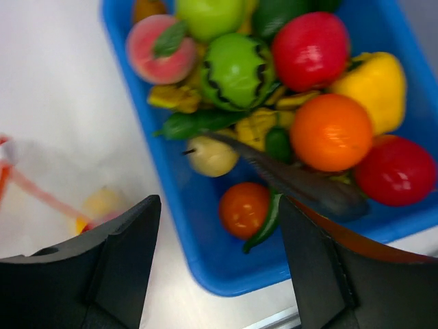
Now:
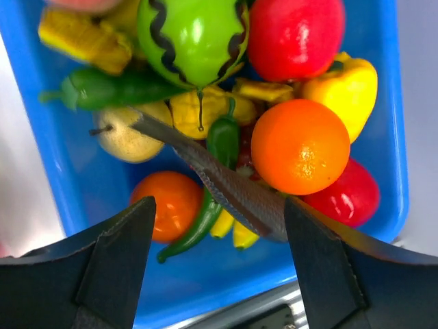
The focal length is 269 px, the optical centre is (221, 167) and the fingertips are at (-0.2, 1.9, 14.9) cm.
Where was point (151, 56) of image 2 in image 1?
[211, 96]
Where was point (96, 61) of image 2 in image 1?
[179, 107]
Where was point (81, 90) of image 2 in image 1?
[174, 127]
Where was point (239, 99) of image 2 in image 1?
[283, 112]
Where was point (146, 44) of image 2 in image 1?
[206, 90]
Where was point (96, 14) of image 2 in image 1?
[176, 82]
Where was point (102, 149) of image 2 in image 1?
[193, 169]
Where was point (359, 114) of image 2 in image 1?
[387, 96]
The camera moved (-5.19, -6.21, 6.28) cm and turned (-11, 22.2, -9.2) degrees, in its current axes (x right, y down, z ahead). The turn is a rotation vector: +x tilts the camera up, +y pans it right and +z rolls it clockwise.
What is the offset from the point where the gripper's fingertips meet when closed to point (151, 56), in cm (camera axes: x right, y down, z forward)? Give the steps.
Match in image 1: (211, 96)
Lens distortion: small
Without the rotation = (211, 96) rotated by (11, -22.2, 9.2) degrees = (113, 17)
Parallax in y = 17 - 56 = -39 px
Pixels from centre = 17 - 167 = -150 px
Depth = (focal length * move down - pixels from centre * move ahead) / parallax = (269 * (-6.21) - (-150) * 6.28) / (-39) = (-1670.49 - (-942)) / (-39) = -728.49 / (-39) = 18.7 cm
Right of the camera = (x - centre x) * depth / focal length = (151 - 221) * 18.7 / 269 = -4.9 cm
Down from the camera = (y - centre y) * depth / focal length = (56 - 167) * 18.7 / 269 = -7.7 cm
From the fingertips = (right, down, depth) - fingertips = (-4.9, -7.7, 18.7) - (-0.2, 1.9, 14.9) = (-4.7, -9.6, 3.8) cm
Between the fingers? no
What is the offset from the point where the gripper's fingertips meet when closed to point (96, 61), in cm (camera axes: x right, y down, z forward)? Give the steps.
Match in image 1: (179, 107)
Lens distortion: small
Without the rotation = (179, 107) rotated by (11, -22.2, 9.2) degrees = (69, 18)
Parallax in y = 18 - 61 = -43 px
Pixels from centre = 18 - 167 = -149 px
Depth = (focal length * move down - pixels from centre * move ahead) / parallax = (269 * (-6.21) - (-149) * 6.28) / (-43) = (-1670.49 - (-935.72)) / (-43) = -734.77 / (-43) = 17.1 cm
Right of the camera: about -8.1 cm
Down from the camera: about -6.8 cm
From the fingertips = (right, down, depth) - fingertips = (-8.1, -6.8, 17.1) - (-0.2, 1.9, 14.9) = (-7.9, -8.7, 2.2) cm
Between the fingers? no
